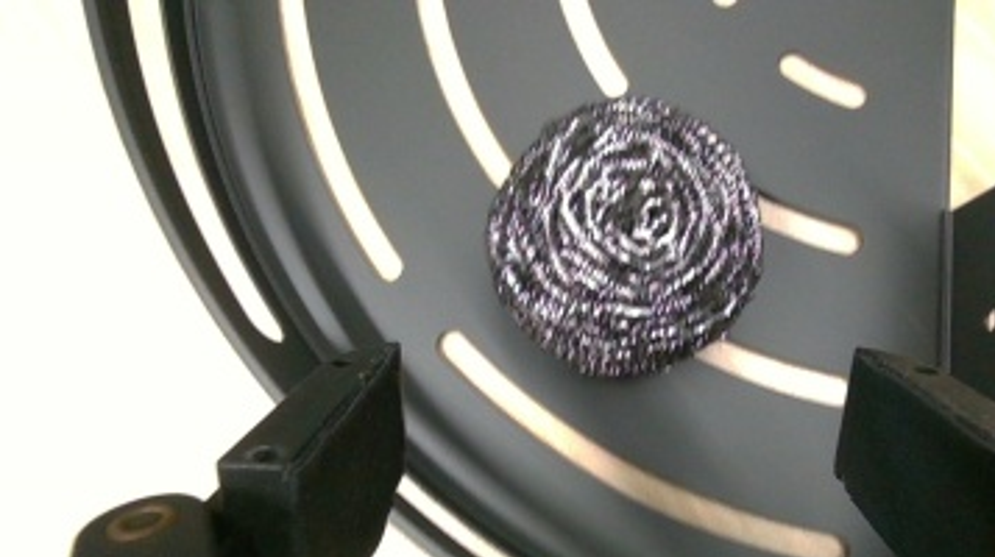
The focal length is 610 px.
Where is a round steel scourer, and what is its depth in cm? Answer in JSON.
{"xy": [625, 243], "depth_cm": 12.5}
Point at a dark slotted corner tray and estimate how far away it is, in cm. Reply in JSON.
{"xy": [703, 435], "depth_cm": 15.9}
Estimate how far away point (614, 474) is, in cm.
15.9
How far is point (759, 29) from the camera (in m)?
0.169
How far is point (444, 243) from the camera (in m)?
0.167
